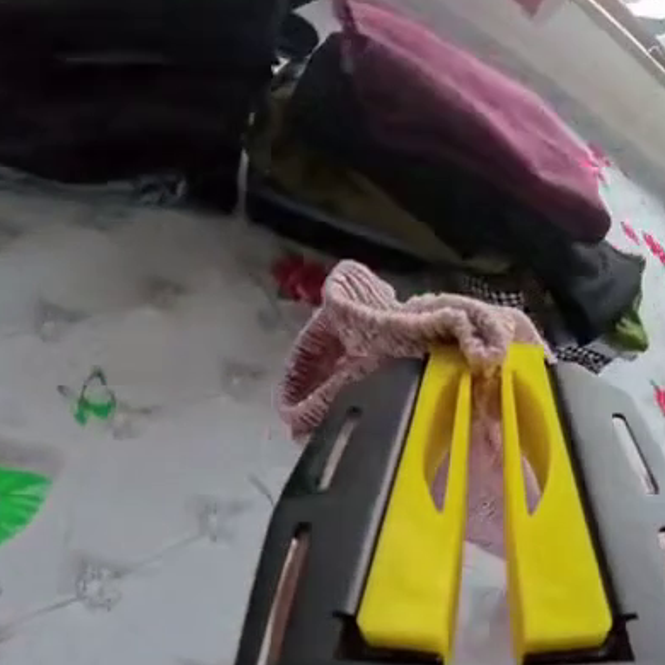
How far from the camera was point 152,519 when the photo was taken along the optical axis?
1.251 feet

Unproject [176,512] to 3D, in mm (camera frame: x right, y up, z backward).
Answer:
(-139, -146, -392)

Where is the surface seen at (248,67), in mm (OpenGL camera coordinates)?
(-109, 285, -493)

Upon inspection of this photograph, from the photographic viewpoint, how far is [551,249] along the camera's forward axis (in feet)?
1.751

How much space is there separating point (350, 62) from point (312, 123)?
0.084 m

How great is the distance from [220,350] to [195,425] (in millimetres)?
85

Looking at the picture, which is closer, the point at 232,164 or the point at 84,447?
the point at 84,447

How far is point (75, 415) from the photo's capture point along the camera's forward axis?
0.400 m

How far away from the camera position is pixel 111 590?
337mm

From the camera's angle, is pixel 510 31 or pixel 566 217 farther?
pixel 510 31

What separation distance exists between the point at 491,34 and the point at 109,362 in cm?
148.3

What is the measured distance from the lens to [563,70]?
1360mm

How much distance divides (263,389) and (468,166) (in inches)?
11.84

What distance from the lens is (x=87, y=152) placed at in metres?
0.475

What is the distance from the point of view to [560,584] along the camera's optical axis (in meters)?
0.060

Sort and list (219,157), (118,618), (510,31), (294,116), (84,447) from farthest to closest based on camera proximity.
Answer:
1. (510,31)
2. (219,157)
3. (294,116)
4. (84,447)
5. (118,618)

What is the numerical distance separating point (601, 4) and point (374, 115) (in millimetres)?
1561

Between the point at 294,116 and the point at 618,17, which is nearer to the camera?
the point at 294,116

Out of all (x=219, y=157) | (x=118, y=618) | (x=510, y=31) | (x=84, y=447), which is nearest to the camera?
(x=118, y=618)

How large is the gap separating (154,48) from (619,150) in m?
1.725

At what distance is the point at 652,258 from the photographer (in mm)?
1173

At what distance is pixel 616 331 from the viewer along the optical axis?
0.581 metres

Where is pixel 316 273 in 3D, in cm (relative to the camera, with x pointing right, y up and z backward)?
(-2.1, 7.2, -60.1)
